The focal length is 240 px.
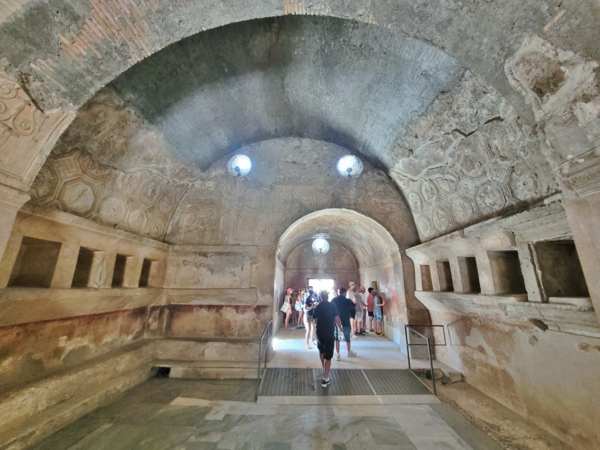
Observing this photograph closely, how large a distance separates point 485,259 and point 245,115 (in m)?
5.76

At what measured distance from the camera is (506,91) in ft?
8.49

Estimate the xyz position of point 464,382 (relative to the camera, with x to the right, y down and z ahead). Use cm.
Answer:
(336, 321, 484)

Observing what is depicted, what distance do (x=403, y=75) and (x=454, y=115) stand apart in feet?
3.59

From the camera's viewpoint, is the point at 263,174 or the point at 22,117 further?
the point at 263,174

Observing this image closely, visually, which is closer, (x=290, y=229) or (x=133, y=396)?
(x=133, y=396)

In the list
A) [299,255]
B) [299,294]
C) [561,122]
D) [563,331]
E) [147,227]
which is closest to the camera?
[561,122]

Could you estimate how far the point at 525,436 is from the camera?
331 centimetres

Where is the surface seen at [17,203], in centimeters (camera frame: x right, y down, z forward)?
(-293, -22, 246)

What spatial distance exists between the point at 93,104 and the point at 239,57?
98.2 inches

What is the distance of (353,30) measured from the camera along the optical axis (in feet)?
12.4

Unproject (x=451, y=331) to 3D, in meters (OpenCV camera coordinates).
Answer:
(3.33, 2.35, 5.21)

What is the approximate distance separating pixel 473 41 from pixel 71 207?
583cm

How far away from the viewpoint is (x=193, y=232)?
6.26 meters

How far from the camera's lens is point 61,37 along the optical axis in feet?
7.54

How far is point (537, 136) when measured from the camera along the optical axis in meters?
2.90

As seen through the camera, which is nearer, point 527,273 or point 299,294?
point 527,273

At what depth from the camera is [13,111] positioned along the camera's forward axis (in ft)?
7.54

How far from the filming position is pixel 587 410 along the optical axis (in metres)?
2.85

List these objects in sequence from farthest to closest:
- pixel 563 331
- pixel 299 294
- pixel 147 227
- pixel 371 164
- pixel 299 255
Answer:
pixel 299 255
pixel 299 294
pixel 371 164
pixel 147 227
pixel 563 331

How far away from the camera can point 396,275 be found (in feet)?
21.9

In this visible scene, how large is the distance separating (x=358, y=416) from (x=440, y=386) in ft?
7.76

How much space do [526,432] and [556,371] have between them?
40.6 inches
